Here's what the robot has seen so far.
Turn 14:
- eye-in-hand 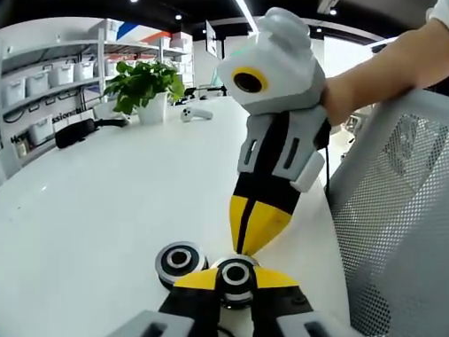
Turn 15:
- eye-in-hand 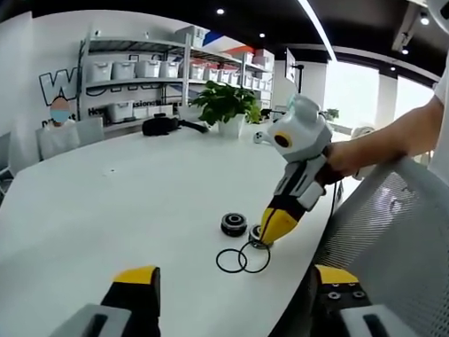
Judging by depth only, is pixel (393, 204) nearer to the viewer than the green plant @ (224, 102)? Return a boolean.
True
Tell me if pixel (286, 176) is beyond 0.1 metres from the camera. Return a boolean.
True
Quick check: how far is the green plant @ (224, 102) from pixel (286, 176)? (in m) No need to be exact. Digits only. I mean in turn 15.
0.74
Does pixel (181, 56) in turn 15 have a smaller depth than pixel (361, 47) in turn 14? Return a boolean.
True
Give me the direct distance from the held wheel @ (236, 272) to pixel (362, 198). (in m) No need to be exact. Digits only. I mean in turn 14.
0.18
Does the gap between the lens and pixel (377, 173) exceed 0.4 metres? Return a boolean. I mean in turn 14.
False
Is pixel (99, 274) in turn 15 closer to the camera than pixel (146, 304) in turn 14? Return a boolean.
False
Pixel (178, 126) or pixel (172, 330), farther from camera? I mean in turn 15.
pixel (178, 126)
